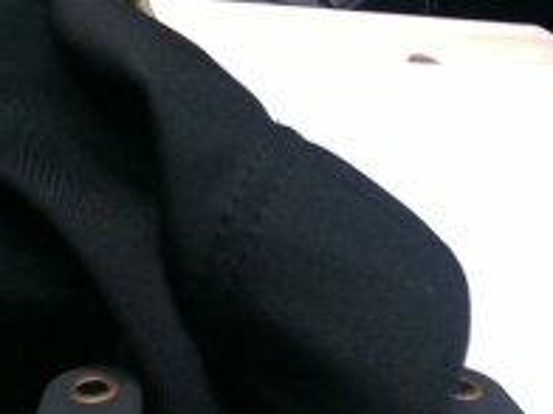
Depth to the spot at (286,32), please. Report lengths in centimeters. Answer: 55.5 centimeters, roughly.
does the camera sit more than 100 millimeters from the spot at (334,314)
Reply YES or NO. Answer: NO
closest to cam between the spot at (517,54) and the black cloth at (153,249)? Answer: The black cloth at (153,249) is closer to the camera.
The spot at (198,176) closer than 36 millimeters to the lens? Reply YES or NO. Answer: NO
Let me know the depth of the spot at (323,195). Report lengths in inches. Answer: 3.1 inches from the camera.
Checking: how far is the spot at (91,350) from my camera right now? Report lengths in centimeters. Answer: It's about 9.0 centimeters away.
